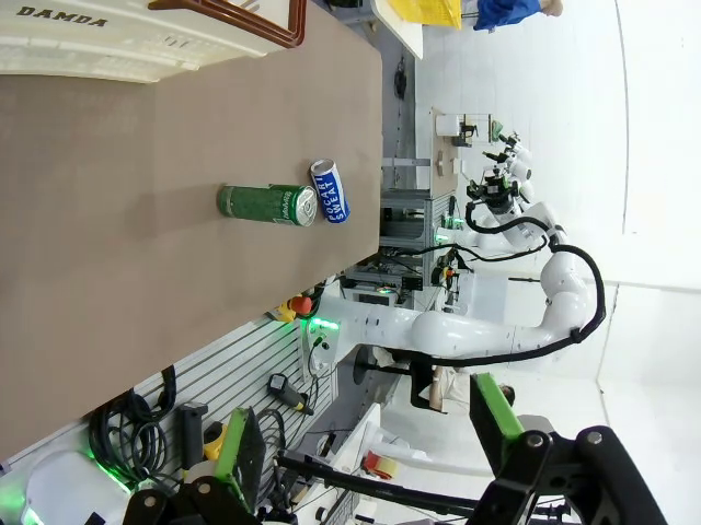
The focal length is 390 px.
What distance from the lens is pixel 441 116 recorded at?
8.485 ft

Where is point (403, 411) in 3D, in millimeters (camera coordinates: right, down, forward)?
(437, 1265, 3749)

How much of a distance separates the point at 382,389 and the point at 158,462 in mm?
3631

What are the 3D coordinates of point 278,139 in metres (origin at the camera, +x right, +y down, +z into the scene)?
(-0.137, -0.246, 0.634)

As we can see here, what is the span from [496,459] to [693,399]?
4918 millimetres

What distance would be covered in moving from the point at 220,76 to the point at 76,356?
0.397 m

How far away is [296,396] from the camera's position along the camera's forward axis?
1070mm

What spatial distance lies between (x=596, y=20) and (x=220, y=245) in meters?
4.609

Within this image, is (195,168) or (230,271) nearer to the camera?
(195,168)

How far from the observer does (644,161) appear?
328.8 cm

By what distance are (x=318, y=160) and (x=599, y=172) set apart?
3950mm

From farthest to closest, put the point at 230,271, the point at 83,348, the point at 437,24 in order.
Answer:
the point at 437,24
the point at 230,271
the point at 83,348

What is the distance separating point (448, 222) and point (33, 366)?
3059 mm

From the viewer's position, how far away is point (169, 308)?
465 mm

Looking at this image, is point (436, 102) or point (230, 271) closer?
point (230, 271)

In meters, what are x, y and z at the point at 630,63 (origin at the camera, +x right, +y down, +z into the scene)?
(2.862, -2.323, 3.018)

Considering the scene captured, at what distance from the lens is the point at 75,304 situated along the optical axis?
13.03 inches

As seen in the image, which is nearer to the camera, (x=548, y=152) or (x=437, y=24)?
(x=437, y=24)

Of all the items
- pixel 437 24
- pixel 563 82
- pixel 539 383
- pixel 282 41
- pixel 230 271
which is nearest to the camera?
pixel 282 41

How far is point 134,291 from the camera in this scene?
1.337ft

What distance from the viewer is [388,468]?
1271 mm

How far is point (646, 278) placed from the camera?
3603 mm

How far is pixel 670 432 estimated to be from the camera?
2.669 m
